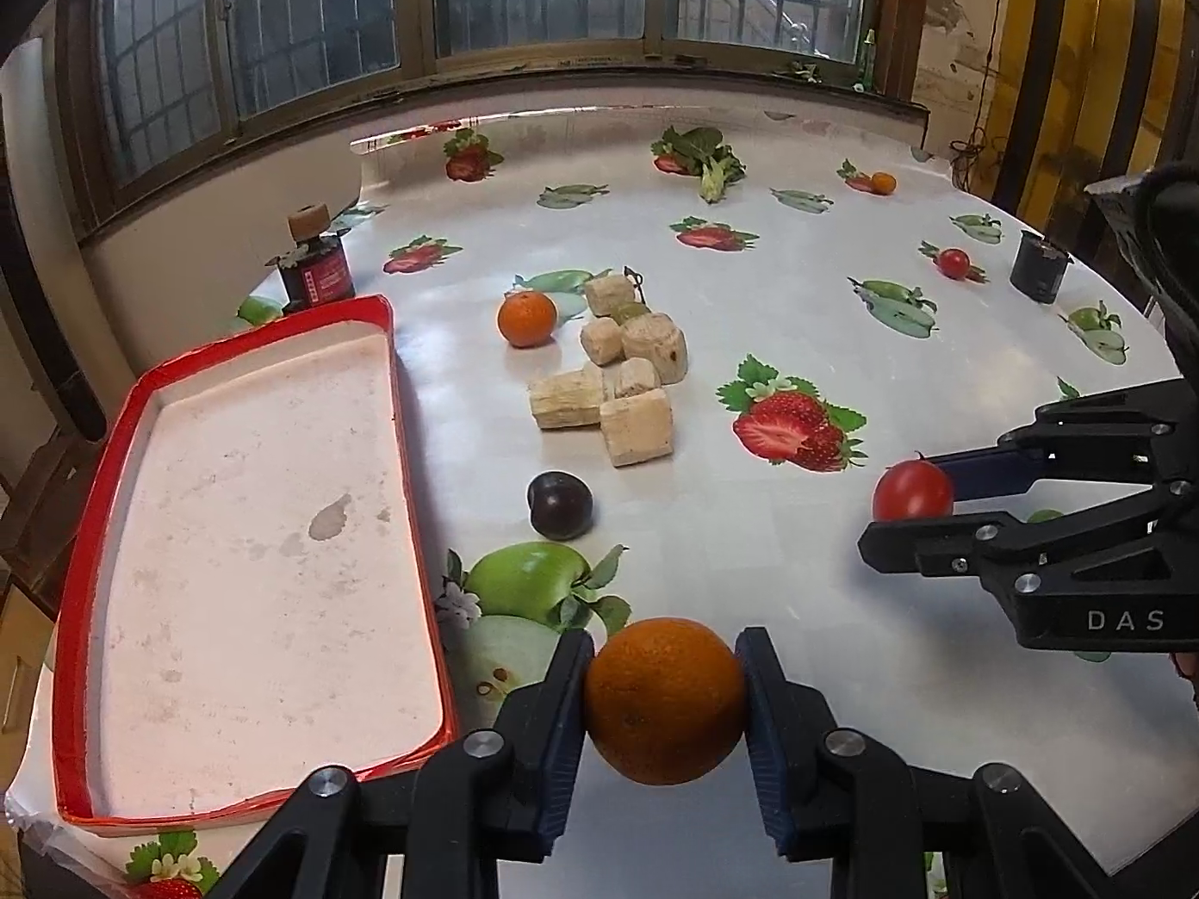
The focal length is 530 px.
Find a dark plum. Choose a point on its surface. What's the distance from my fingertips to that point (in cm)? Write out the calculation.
Where the fingertips would meet: at (662, 645), depth: about 13.1 cm
Dark plum: at (561, 505), depth: about 20.7 cm
Forward = object depth - fingertip depth = 20.7 - 13.1 = 7.6 cm
Right of the fingertips: about -4.0 cm
Down from the fingertips: about -3.6 cm
Distance = sqrt(forward^2 + right^2 + down^2) = sqrt(7.6^2 + (-4.0)^2 + (-3.6)^2) = 9.3 cm
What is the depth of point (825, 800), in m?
0.071
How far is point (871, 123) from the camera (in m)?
1.118
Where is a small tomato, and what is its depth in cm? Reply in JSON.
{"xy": [954, 263], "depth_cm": 41.9}
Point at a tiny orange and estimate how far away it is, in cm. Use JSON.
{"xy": [884, 182], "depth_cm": 58.9}
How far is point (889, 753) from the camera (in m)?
0.075
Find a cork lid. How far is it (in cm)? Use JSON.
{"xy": [309, 222], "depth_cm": 29.2}
